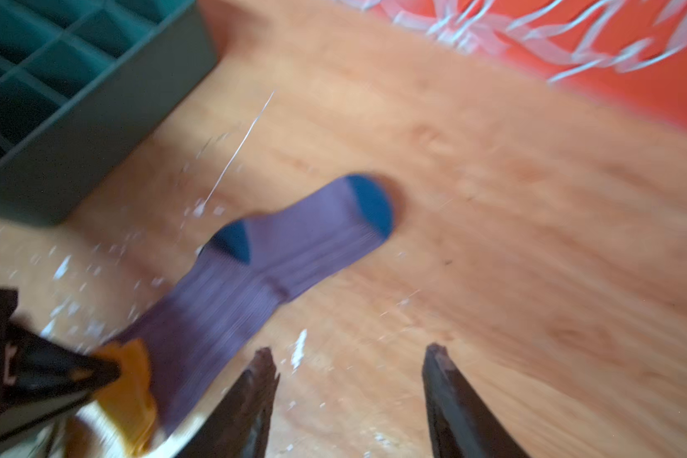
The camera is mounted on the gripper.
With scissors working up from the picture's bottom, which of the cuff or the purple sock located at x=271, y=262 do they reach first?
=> the cuff
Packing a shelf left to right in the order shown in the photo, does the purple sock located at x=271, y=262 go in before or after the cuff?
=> after
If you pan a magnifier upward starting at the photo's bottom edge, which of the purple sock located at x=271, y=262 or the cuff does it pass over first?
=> the cuff
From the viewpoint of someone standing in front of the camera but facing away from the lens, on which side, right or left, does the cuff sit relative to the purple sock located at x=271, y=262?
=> left
